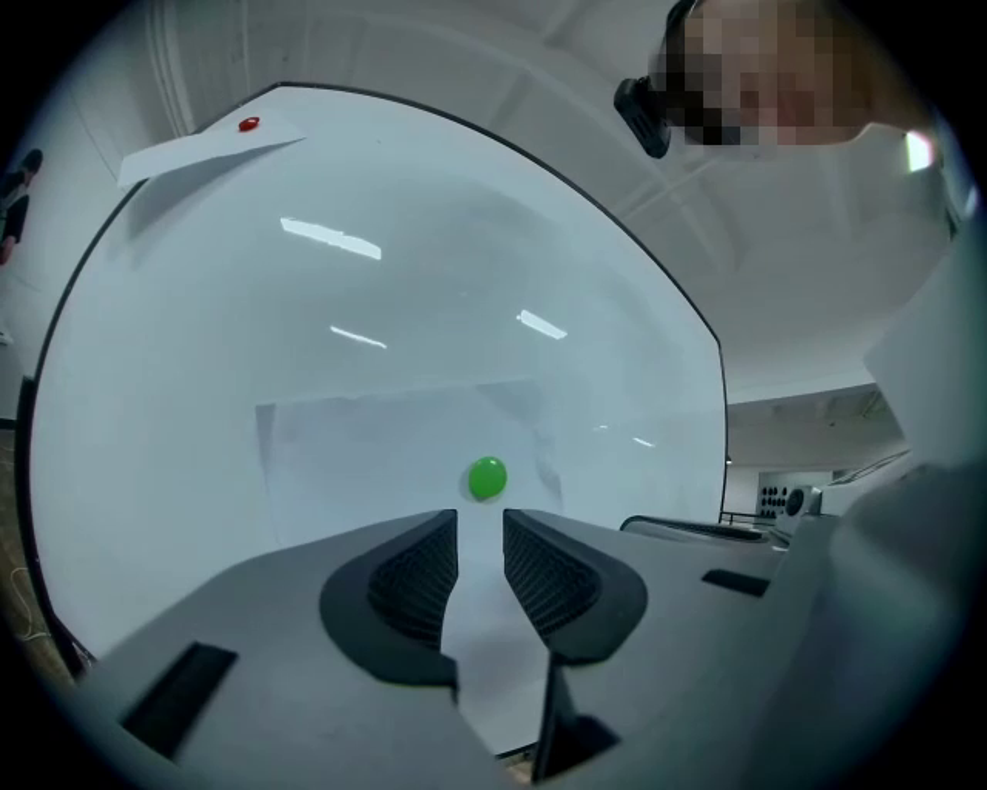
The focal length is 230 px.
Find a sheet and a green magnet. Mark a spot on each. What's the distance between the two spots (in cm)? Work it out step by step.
Sheet: pixel (363, 462), depth ≈ 13.5 cm
Green magnet: pixel (488, 479), depth ≈ 16.5 cm
Difference in the image plane ≈ 8.2 cm
Depth difference = 16.5 - 13.5 = 3.0 cm
Distance = √(difference in the image plane² + depth difference²) = √(8.2² + 3.0²) = 8.7 cm
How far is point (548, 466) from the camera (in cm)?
19.2
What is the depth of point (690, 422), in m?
0.337
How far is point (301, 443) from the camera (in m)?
0.119
